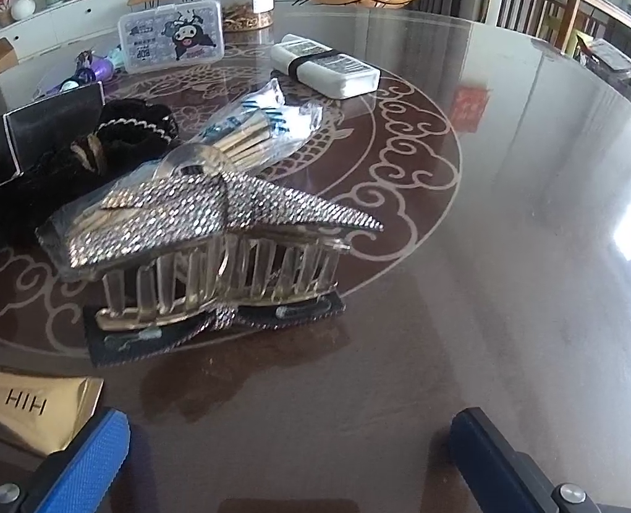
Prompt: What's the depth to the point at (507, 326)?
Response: Approximately 13.9 centimeters.

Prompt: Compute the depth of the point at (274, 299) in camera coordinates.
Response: Approximately 12.5 centimeters.

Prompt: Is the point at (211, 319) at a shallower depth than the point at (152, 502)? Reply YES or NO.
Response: NO.

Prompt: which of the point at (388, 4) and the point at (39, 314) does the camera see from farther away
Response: The point at (388, 4).

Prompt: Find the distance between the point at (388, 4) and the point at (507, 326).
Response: Approximately 200.9 centimeters.

